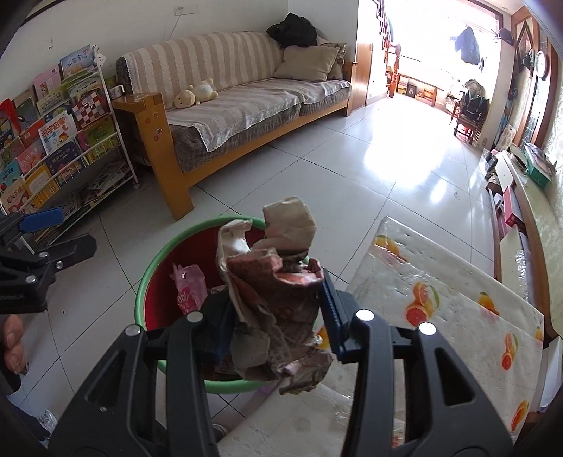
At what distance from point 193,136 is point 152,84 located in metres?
0.594

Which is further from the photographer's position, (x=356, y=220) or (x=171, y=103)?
(x=171, y=103)

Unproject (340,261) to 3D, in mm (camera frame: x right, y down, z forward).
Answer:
(230, 157, 801)

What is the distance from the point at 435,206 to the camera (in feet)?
3.373

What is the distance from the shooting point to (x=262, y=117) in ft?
3.312

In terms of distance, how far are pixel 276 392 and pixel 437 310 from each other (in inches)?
9.72

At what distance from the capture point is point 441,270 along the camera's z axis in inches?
10.98

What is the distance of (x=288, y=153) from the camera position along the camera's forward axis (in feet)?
4.389

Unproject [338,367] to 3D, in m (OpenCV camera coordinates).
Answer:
(0.067, 0.169, 0.199)

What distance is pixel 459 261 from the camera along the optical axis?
28.7 cm

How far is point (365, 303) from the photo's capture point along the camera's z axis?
25.3 centimetres

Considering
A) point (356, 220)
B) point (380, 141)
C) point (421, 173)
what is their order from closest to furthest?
1. point (356, 220)
2. point (421, 173)
3. point (380, 141)

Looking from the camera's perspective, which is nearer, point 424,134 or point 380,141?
point 380,141

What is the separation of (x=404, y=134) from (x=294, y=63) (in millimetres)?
1214

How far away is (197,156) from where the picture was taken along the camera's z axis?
0.821m

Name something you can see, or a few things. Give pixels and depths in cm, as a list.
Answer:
- green bin (147, 281): 24.7 cm
- desk (439, 291): 25.4 cm

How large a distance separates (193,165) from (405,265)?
0.843 m

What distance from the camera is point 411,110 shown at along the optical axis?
2443 millimetres
